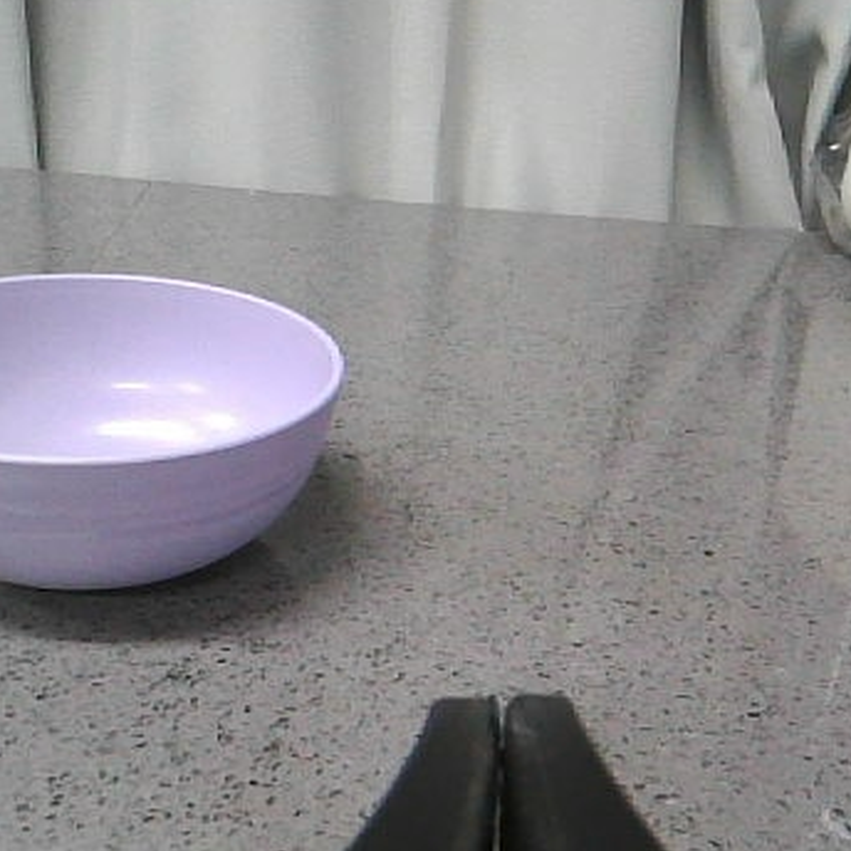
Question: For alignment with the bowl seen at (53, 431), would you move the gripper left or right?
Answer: left

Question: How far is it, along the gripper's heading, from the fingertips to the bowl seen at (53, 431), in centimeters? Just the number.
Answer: 26.0

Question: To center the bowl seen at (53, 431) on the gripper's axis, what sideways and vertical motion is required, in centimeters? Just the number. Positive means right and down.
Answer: (-13.6, 5.1)

